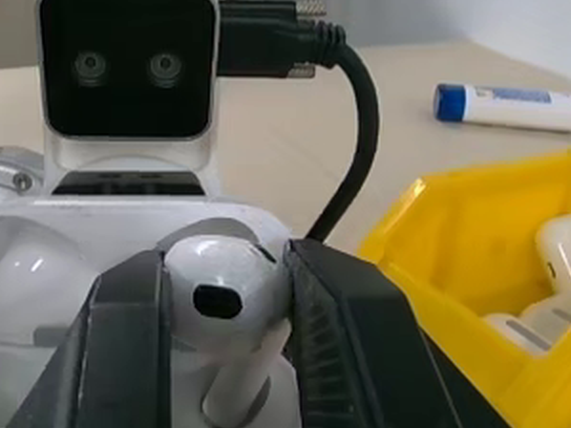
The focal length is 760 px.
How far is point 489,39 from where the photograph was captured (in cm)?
92.2

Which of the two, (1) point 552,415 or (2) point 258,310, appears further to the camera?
(1) point 552,415

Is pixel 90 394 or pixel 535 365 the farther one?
pixel 535 365

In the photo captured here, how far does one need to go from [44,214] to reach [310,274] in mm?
57

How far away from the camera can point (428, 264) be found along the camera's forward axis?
38.2 cm

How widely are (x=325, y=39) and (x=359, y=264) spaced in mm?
114

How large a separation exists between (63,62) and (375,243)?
222mm

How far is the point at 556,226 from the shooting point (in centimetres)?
39.7

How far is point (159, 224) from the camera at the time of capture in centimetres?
12.4

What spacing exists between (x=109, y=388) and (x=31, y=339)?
0.059 m

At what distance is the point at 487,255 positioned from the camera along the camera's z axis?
399 mm

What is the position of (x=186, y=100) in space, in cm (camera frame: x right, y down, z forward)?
(-2.4, -2.7, 17.9)

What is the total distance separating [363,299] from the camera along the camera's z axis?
8.0 centimetres

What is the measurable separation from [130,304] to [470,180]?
1.041 feet

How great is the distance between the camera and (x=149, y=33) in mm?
167

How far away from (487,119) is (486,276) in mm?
290

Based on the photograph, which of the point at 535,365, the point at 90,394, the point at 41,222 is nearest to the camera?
the point at 90,394

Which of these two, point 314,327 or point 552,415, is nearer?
point 314,327

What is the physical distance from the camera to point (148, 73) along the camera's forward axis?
173 mm

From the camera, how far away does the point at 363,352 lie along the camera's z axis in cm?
7.2

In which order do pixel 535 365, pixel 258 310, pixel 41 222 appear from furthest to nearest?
pixel 535 365, pixel 41 222, pixel 258 310

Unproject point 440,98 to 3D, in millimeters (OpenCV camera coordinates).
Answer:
(132, -100, 668)

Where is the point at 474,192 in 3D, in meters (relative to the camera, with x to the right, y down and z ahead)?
(0.091, -0.011, 0.378)
